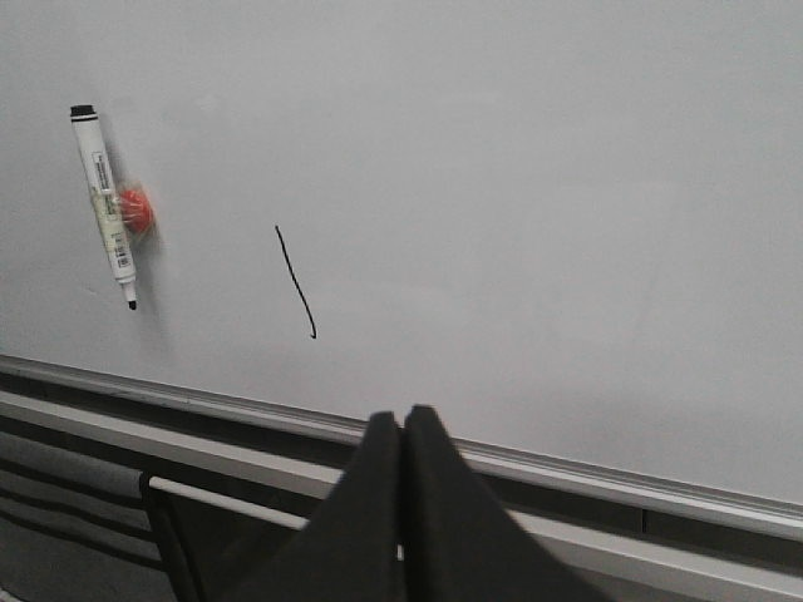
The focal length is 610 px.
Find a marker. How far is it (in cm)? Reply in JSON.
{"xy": [104, 200], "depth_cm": 39.8}
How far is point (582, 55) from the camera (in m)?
0.264
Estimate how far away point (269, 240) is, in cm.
38.2
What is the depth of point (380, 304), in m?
0.364
